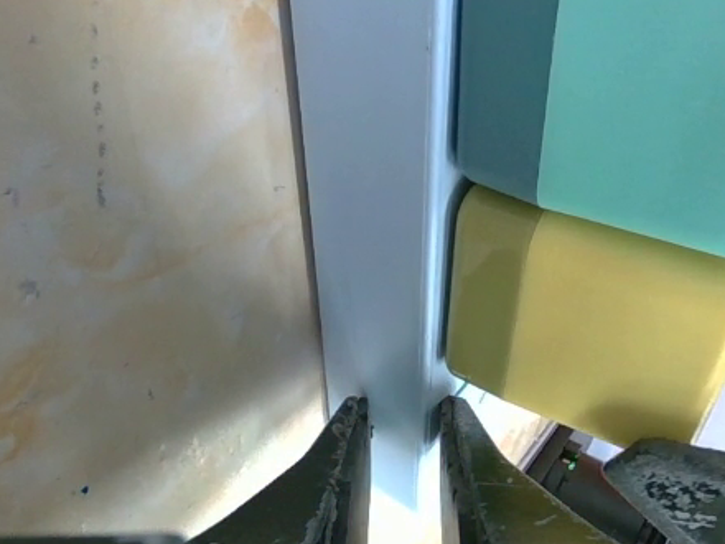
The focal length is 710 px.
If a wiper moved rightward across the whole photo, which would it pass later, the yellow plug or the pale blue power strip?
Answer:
The yellow plug
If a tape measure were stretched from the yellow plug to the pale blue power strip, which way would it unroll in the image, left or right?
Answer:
Left
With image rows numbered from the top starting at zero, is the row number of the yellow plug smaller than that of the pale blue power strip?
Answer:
No
